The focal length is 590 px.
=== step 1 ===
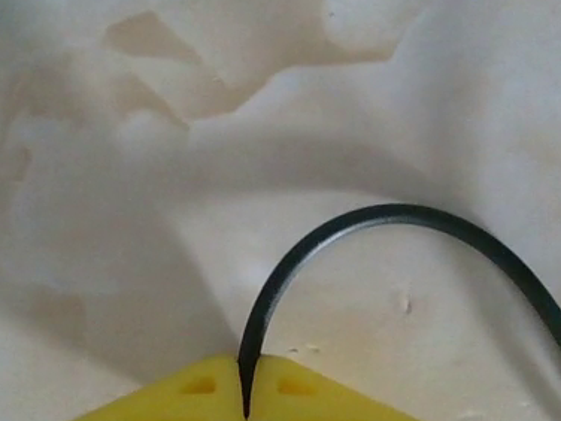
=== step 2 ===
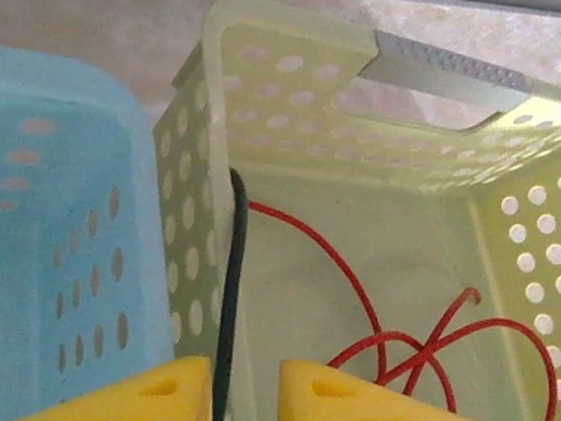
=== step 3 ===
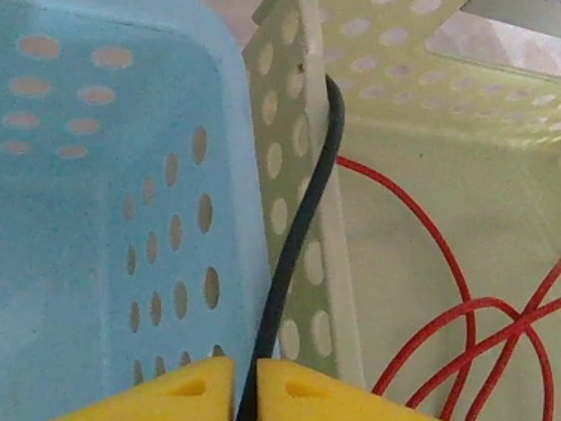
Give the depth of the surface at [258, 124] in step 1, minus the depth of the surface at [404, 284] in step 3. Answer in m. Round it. -0.13
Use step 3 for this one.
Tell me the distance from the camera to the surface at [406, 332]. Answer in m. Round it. 0.22
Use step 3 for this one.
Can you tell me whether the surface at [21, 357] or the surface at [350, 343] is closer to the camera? surface at [350, 343]
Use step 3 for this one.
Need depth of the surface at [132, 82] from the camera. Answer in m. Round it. 0.13
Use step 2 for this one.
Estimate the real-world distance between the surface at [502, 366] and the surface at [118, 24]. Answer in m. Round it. 0.24
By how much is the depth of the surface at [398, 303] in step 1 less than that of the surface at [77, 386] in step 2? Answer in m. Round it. 0.07
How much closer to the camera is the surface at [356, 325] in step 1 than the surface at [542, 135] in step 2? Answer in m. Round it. 0.17
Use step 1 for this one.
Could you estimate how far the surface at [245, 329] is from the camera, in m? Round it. 0.10
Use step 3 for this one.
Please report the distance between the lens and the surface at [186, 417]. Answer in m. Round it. 0.07
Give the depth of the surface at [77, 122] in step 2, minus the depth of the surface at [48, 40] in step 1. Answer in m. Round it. 0.05
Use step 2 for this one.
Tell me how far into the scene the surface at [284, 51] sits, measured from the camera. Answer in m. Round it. 0.18
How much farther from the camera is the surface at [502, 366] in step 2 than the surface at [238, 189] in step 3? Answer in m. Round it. 0.18
